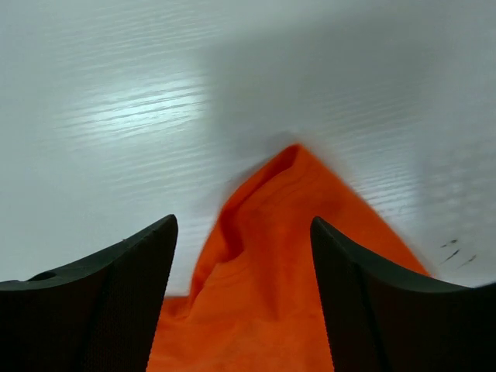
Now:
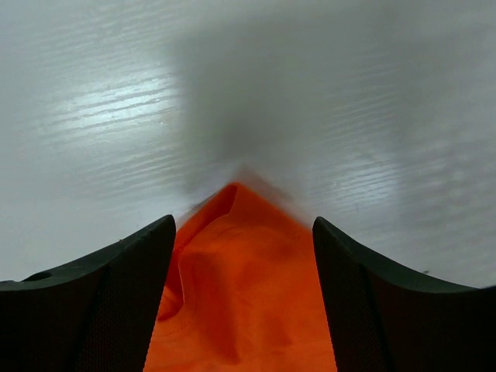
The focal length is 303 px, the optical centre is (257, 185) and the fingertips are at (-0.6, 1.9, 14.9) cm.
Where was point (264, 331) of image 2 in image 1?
[307, 291]
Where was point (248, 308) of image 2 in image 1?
[293, 267]
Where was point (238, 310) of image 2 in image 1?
[283, 268]
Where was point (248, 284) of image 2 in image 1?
[294, 241]
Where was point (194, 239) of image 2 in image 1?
[251, 197]
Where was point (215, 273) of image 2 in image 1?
[266, 228]
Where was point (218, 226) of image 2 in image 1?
[275, 184]
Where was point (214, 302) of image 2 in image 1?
[261, 257]
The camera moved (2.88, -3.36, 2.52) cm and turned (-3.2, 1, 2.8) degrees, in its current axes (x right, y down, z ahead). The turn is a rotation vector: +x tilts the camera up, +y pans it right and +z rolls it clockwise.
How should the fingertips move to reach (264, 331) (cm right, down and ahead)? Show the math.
Same point in image 1: (307, 291)
Lens distortion: small
Without the rotation = (307, 291) rotated by (3.2, -1, -2.8) degrees = (305, 270)
Parallax in y = 270 - 331 = -61 px
Pixels from centre = 270 - 185 = 85 px
Depth = (focal length × move down - pixels from centre × move ahead) / parallax = (303 × (-3.36) - 85 × 2.52) / (-61) = (-1018.08 - 214.2) / (-61) = -1232.28 / (-61) = 20.2 cm
Right of the camera = (x - centre x) × depth / focal length = (264 - 257) × 20.2 / 303 = 0.5 cm
Down from the camera = (y - centre y) × depth / focal length = (331 - 185) × 20.2 / 303 = 9.7 cm
Offset = (right, down, depth) - fingertips = (0.5, 9.7, 20.2) - (-0.6, 1.9, 14.9) = (1.1, 7.8, 5.3) cm
Is that point where the fingertips would close? no
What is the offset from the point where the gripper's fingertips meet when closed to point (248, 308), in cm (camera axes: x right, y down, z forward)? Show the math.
Same point in image 1: (293, 267)
Lens distortion: small
Without the rotation = (293, 267) rotated by (3.2, -1, -2.8) degrees = (291, 247)
Parallax in y = 247 - 308 = -61 px
Pixels from centre = 247 - 185 = 62 px
Depth = (focal length × move down - pixels from centre × move ahead) / parallax = (303 × (-3.36) - 62 × 2.52) / (-61) = (-1018.08 - 156.24) / (-61) = -1174.32 / (-61) = 19.3 cm
Right of the camera = (x - centre x) × depth / focal length = (248 - 257) × 19.3 / 303 = -0.6 cm
Down from the camera = (y - centre y) × depth / focal length = (308 - 185) × 19.3 / 303 = 7.8 cm
Offset = (right, down, depth) - fingertips = (-0.6, 7.8, 19.3) - (-0.6, 1.9, 14.9) = (0.0, 5.9, 4.4) cm
Is that point where the fingertips would close? no
